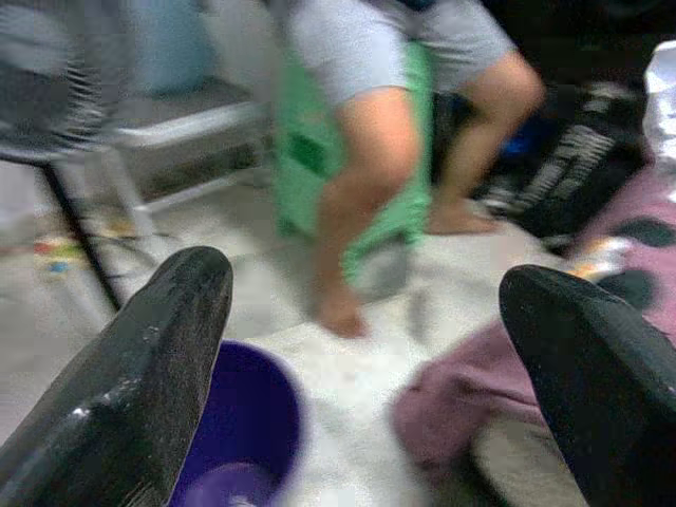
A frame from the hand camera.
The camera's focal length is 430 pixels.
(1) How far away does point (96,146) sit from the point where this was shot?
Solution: 550 mm.
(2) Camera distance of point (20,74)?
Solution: 473 mm.
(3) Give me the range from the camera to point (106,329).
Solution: 66 mm.
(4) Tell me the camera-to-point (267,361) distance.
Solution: 619 mm.
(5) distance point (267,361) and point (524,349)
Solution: 562 mm.
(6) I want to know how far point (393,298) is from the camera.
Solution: 1114 mm.
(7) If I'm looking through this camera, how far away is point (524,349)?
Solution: 93 mm.
